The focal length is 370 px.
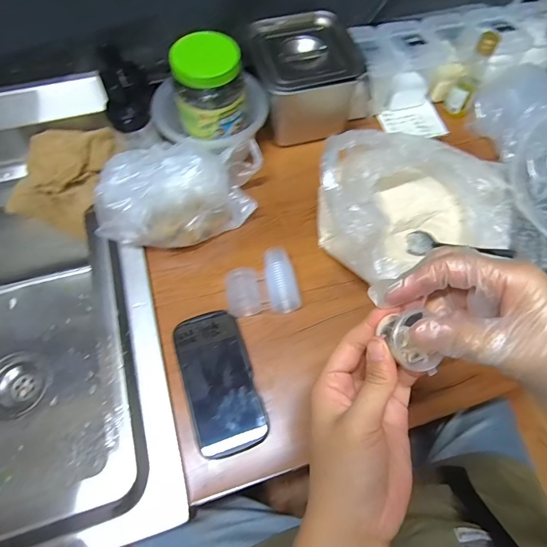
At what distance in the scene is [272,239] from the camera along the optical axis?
21.14 inches

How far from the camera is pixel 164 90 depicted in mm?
546

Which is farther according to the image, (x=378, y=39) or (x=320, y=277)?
(x=378, y=39)

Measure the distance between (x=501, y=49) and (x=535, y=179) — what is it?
1.352 ft

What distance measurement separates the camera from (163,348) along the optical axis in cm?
45.3

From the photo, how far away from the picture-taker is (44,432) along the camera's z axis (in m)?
0.610

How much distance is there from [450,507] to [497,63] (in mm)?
747

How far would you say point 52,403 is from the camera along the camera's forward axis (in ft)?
2.053

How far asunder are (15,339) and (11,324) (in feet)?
0.103

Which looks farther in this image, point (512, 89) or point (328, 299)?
point (512, 89)

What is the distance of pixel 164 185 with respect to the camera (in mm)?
471

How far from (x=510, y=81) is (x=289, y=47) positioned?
40.0 cm

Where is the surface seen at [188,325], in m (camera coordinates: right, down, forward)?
(-0.106, 0.066, 0.459)

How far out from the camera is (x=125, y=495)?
1.251ft

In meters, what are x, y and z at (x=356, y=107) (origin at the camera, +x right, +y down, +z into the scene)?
(0.142, -0.283, 0.626)

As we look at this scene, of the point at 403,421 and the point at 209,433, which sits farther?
the point at 209,433

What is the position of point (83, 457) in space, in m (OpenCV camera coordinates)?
(-0.309, 0.299, 0.597)

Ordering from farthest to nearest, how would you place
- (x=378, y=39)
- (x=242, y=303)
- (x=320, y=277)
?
(x=378, y=39) > (x=320, y=277) > (x=242, y=303)

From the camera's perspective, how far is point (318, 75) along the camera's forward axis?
1.810 feet

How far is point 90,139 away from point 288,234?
34.0 centimetres

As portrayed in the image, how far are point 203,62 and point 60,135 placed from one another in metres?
0.260

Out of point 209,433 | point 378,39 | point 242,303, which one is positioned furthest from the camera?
point 378,39

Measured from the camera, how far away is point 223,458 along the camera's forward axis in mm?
401
